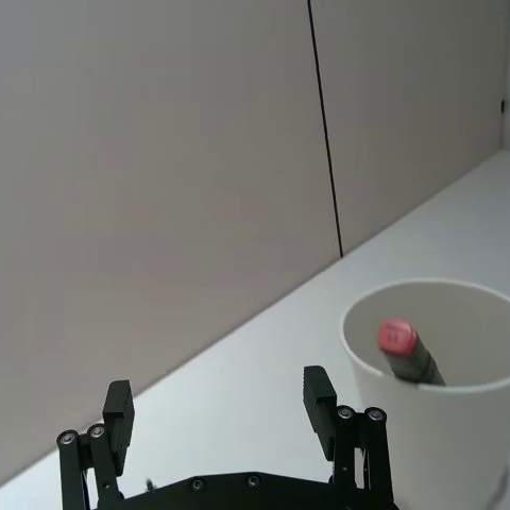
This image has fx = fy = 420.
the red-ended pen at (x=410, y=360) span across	1.4 cm.
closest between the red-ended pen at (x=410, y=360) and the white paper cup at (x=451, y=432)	The red-ended pen.
